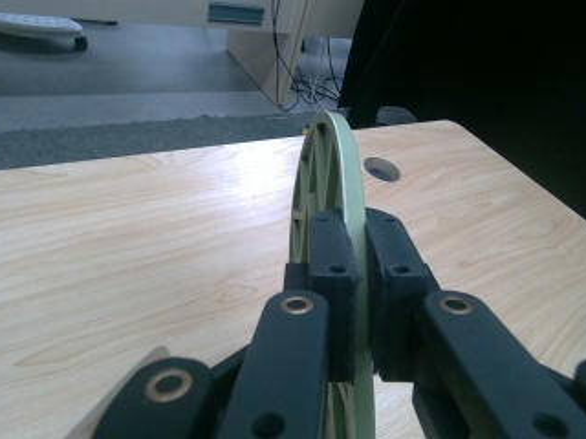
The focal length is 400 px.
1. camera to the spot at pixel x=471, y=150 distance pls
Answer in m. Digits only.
0.597
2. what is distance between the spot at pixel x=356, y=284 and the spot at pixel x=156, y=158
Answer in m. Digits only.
0.362
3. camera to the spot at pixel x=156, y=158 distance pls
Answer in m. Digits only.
0.401
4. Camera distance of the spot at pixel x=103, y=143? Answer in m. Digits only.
1.266
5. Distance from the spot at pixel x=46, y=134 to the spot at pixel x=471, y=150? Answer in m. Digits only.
1.210
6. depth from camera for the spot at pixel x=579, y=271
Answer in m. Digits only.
0.441
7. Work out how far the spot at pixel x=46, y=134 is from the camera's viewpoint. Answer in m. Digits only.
1.230
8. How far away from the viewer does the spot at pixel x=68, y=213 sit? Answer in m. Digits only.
0.325
